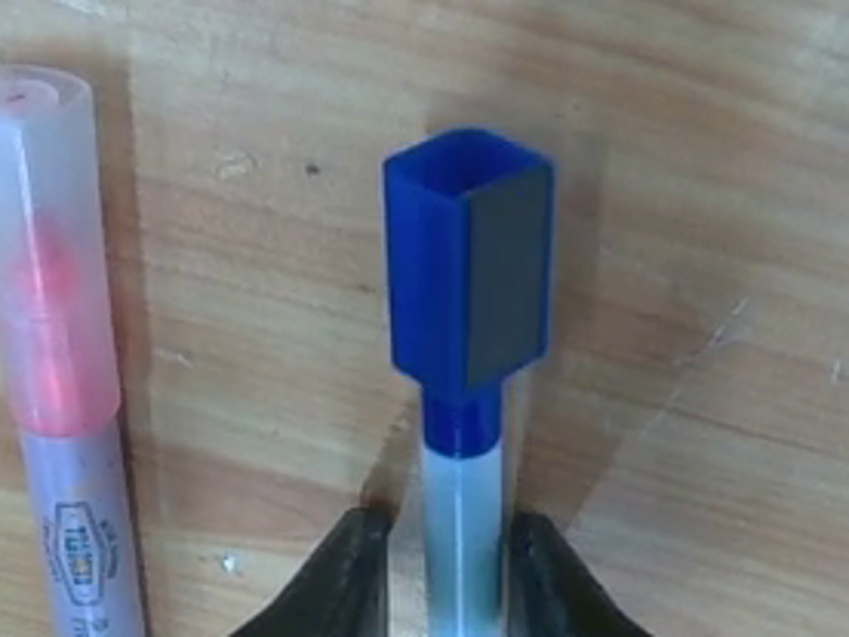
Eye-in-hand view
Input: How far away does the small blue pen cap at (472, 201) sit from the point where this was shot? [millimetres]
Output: 106
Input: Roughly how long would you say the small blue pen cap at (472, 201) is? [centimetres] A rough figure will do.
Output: 3
